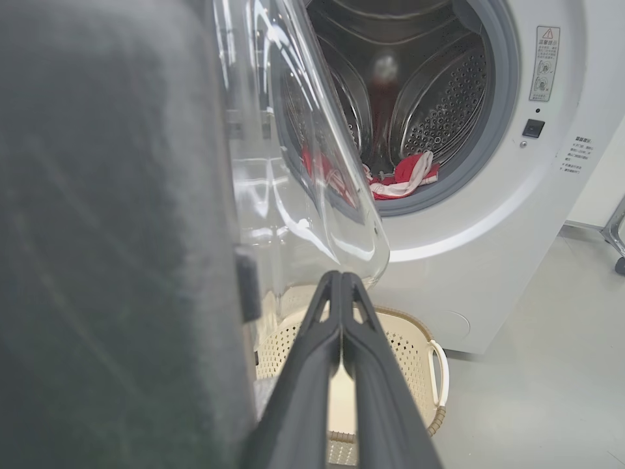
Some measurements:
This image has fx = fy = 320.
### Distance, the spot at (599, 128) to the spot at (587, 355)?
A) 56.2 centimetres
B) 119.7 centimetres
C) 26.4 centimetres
A

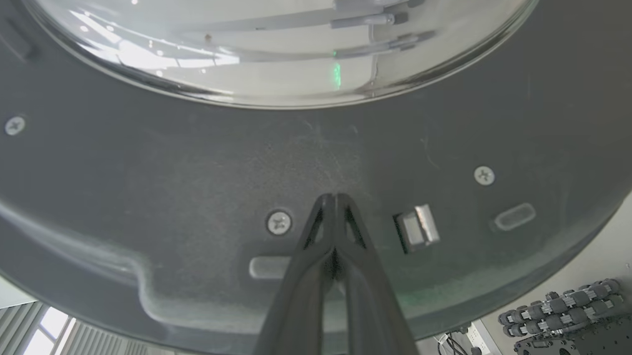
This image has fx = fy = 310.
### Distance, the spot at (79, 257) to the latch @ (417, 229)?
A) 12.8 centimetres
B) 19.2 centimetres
A

